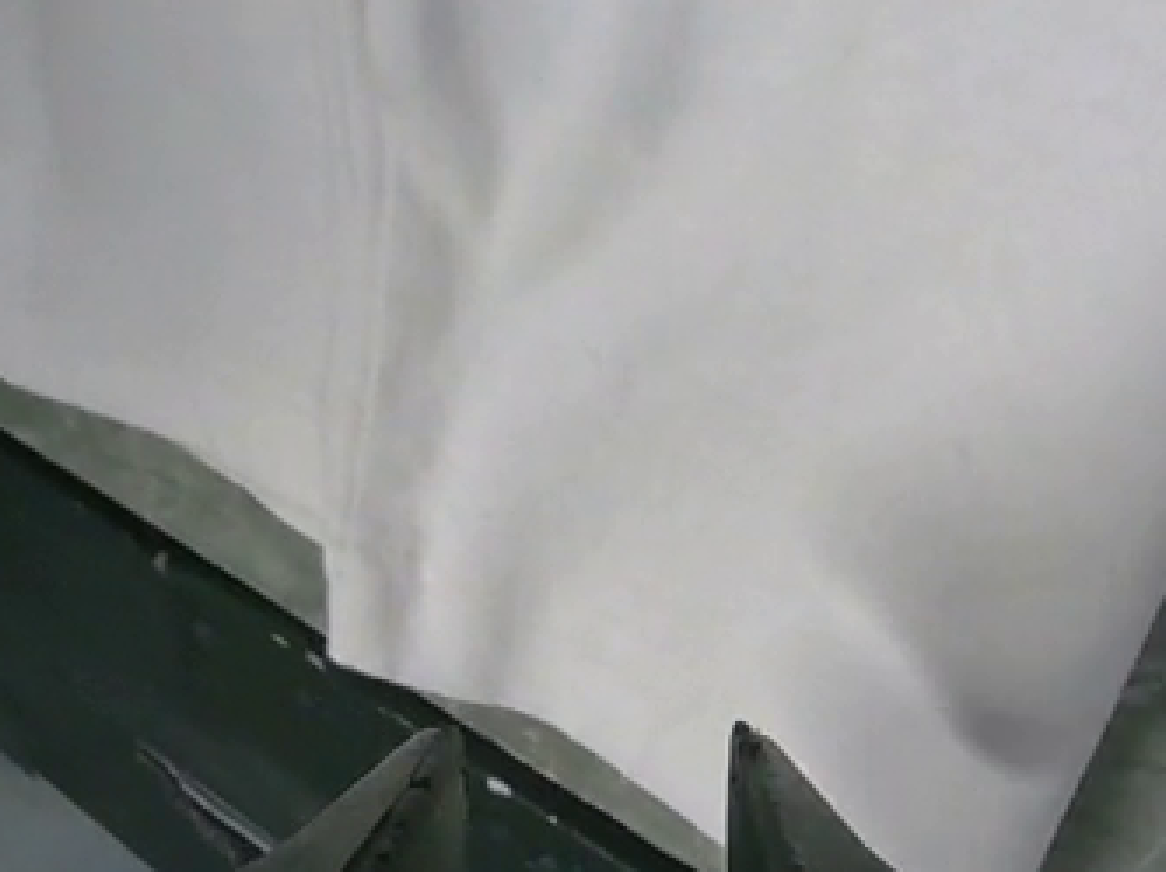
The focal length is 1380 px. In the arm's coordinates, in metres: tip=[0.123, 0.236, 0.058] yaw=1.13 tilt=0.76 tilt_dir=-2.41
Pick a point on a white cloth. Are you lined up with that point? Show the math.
White cloth: pixel (733, 208)
Where the gripper would land if lowered vertically: (849, 571)
Offset right in the picture ≈ -0.020 m
Offset up in the picture ≈ 0.043 m
Picture right, in the arm's axes = (cos(yaw), sin(yaw)) = (cos(1.13), sin(1.13)) = (0.427, 0.904)
Picture up, in the arm's axes = (-sin(yaw), cos(yaw)) = (-0.904, 0.427)
Move = offset right · picture right + offset up · picture up = -0.020 · (0.427, 0.904) + 0.043 · (-0.904, 0.427) = (-0.047, 0.000) m
Target = tip + move = (0.123, 0.236) + (-0.047, 0.000) = (0.076, 0.236) m
Distance to move = √((-0.047)² + 0.000²) = 0.047 m
Lined up (within 0.02 m)? 0.047 ≥ 0.02, so no
